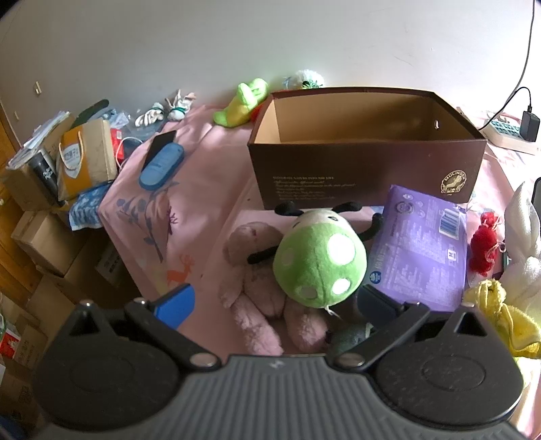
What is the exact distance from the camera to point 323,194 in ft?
1.05

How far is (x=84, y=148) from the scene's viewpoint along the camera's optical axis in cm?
51.4

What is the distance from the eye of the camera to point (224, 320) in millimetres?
258

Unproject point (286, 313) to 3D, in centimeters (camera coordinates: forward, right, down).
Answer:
(21.9, 0.7, 8.0)

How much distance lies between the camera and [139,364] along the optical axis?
0.05m

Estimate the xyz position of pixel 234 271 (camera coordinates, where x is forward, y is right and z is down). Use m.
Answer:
(0.247, -0.045, 0.046)

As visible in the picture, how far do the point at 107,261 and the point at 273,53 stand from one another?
3.472 ft

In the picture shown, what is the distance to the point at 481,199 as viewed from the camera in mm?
302

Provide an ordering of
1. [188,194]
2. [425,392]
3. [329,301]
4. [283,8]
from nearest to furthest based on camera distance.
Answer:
[425,392] → [329,301] → [188,194] → [283,8]

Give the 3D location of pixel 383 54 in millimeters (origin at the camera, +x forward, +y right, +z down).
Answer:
(514, 278, -455)

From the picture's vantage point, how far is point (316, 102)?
0.42 m

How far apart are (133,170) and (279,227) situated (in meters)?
0.46

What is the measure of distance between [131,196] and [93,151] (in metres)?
0.22

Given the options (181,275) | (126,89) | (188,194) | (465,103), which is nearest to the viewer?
(181,275)

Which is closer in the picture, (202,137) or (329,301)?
(329,301)

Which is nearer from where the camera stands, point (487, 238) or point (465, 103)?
point (487, 238)

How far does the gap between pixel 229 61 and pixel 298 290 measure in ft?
2.33

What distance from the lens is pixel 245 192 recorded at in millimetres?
409

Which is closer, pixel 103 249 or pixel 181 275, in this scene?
pixel 181 275

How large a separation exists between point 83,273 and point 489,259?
1.26 meters

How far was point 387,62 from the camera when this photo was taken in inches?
20.74

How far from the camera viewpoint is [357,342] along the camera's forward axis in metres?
0.18

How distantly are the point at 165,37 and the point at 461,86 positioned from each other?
0.91 metres
